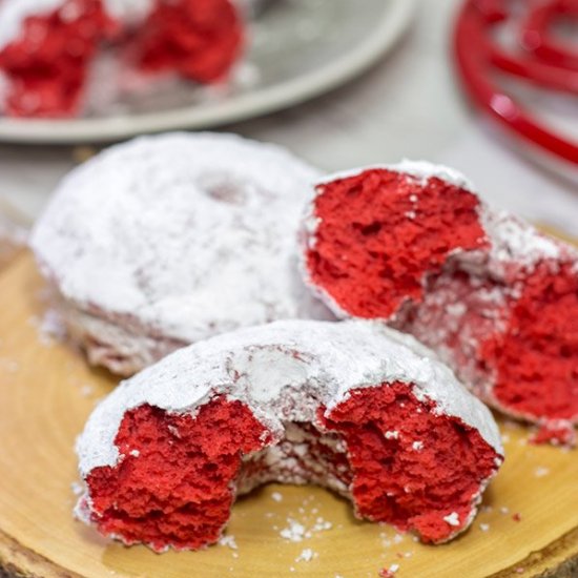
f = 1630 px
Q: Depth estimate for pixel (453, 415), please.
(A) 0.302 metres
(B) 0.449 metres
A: (A)
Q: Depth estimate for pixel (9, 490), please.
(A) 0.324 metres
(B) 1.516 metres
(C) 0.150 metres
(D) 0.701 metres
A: (A)
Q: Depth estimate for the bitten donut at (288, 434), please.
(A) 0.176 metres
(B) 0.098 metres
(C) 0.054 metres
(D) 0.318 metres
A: (D)
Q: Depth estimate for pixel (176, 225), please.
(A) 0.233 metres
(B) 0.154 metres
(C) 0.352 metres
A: (C)
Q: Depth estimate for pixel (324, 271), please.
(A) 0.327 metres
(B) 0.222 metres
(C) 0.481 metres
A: (A)
